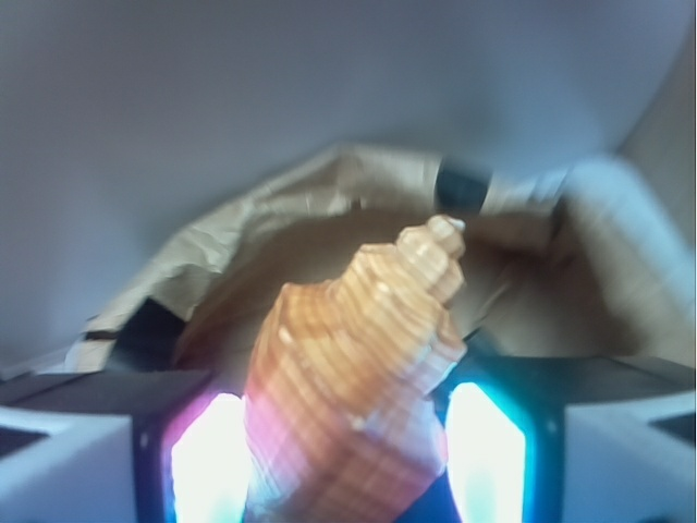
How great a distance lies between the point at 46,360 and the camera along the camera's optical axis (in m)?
0.263

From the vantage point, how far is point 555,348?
191mm

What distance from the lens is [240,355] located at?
22.6cm

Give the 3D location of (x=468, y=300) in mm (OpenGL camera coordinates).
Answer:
(80, -19, -207)

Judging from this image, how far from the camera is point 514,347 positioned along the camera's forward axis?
0.198 metres

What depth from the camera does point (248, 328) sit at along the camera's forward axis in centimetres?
22.8

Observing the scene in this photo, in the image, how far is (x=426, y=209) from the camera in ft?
0.528

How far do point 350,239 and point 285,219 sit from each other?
0.039m

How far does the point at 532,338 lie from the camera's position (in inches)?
7.75

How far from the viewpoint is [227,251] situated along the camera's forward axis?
0.185 metres

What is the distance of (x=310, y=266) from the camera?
8.45 inches

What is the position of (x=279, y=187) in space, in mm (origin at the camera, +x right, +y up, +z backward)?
(-27, 41, -185)

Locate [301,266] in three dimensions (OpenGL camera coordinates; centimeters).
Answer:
(-1.8, 0.0, -21.5)

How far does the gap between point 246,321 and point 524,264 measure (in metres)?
0.170
